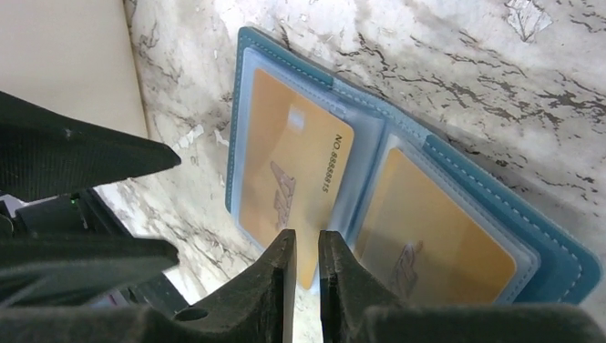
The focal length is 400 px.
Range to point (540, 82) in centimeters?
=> It's roughly 9.8 centimetres from the lens.
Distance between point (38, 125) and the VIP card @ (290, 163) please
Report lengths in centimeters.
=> Straight line: 9.0 centimetres.
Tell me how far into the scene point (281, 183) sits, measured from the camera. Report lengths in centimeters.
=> 16.6 centimetres, roughly.
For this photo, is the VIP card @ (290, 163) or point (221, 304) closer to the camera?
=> Pretty sure it's point (221, 304).
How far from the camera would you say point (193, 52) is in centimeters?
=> Close to 21.3 centimetres.
